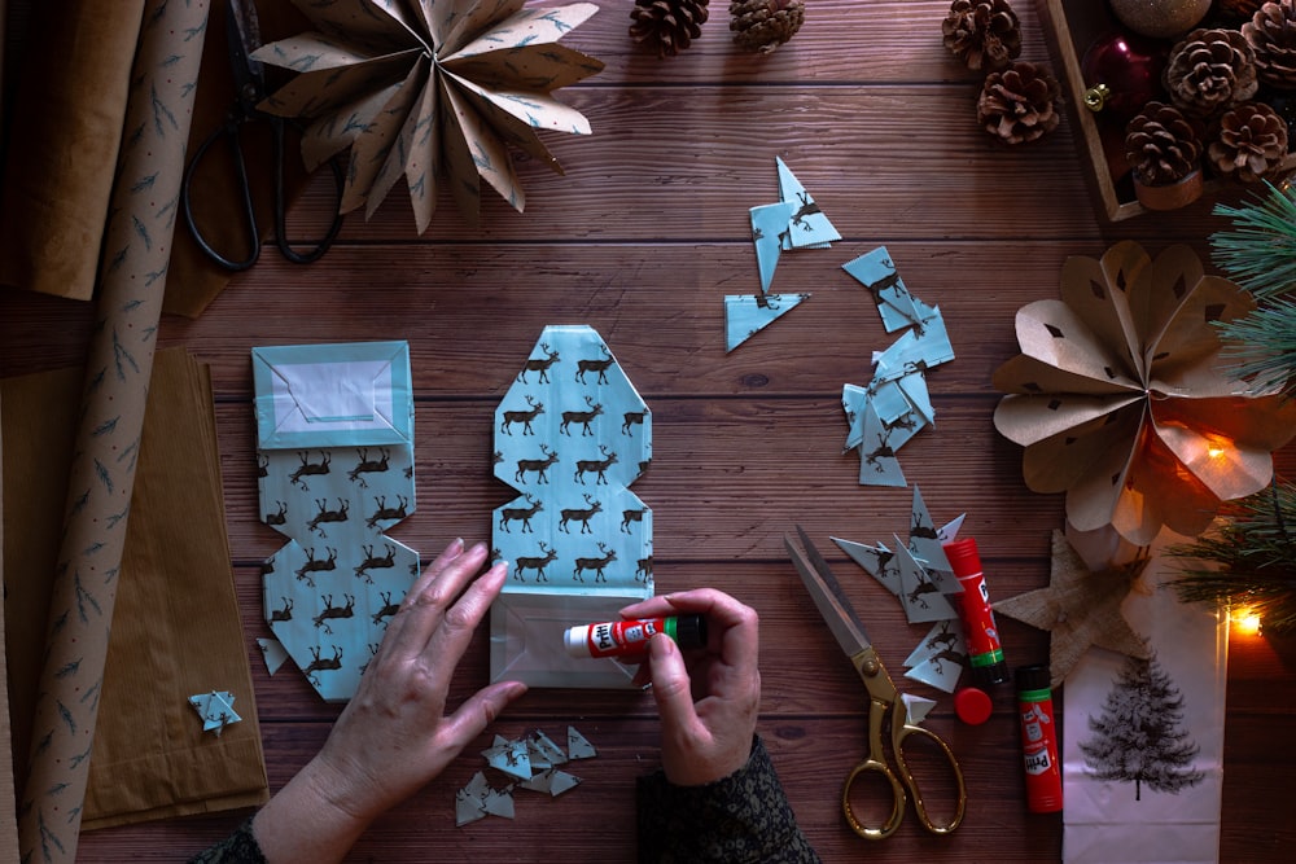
<question>Hey, how wide's the reindeer print paper located at (569,509) (m)? Digits only.</question>
<answer>0.094</answer>
<question>Ignore everything else; how wide is the wooden star ornament located at (1080,609) (m)? Digits only.</question>
<answer>0.095</answer>
<question>how wide would u say the second glue stick located at (976,614) is
(Unit: m) Digits only.</question>
<answer>0.020</answer>
<question>Do you know how wide the folded paper envelope located at (336,500) is (m)? Digits only.</question>
<answer>0.094</answer>
<question>Which is larger in absolute terms, the scissors located at (876,702) or the second glue stick located at (976,614)?</question>
<answer>scissors</answer>
<question>real length of the reindeer print paper located at (569,509) (m)? Digits only.</question>
<answer>0.221</answer>
<question>Depth of the scissors located at (876,702) from the viewer (m)? Digits only.</question>
<answer>0.775</answer>
<question>What is the true length of the folded paper envelope located at (336,500), not its size in pixels (m)? Digits only.</question>
<answer>0.217</answer>
